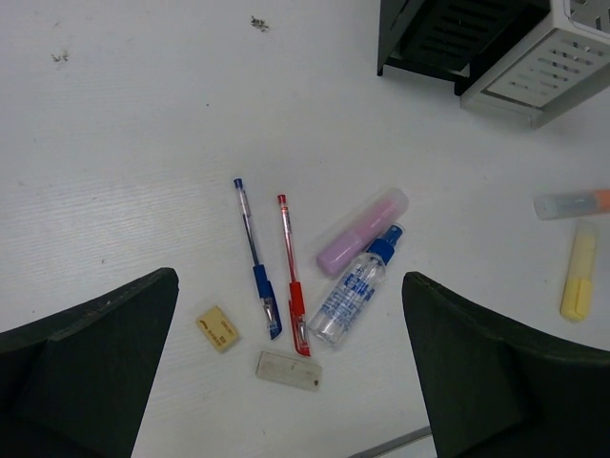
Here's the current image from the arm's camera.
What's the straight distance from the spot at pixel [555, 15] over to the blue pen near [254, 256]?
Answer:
33.1 cm
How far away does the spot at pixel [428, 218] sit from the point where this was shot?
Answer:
38.6 cm
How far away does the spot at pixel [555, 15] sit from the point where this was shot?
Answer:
31.4 cm
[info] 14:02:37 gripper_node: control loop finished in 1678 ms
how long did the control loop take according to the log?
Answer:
1678 ms
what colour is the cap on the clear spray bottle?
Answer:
blue
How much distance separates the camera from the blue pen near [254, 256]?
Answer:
33.3 cm
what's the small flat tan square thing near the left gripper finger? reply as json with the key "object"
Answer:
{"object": "small tan block"}
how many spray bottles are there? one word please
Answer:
one
